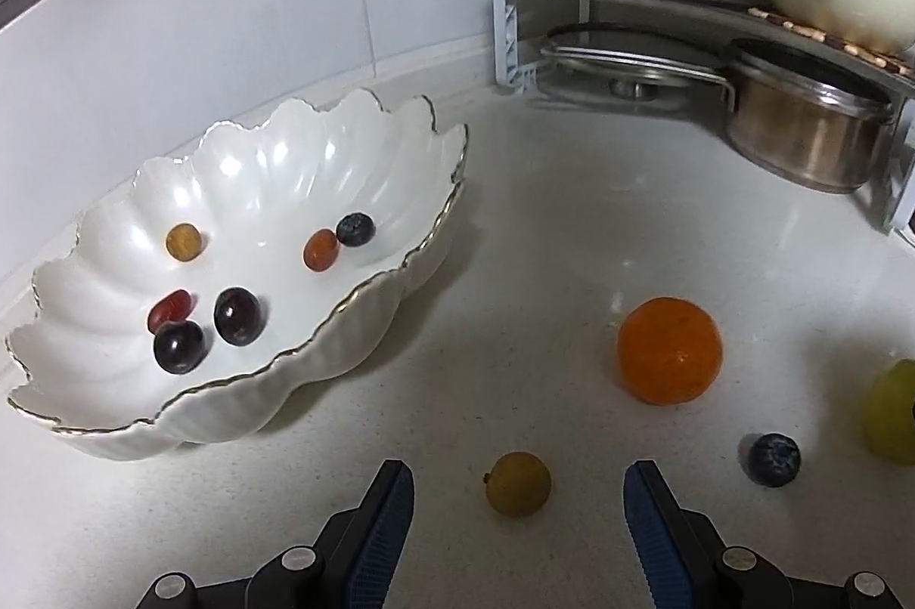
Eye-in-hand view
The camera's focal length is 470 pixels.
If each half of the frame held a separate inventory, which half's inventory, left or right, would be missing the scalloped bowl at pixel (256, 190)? Right.
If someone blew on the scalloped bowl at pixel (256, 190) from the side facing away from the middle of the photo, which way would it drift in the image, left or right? Right.
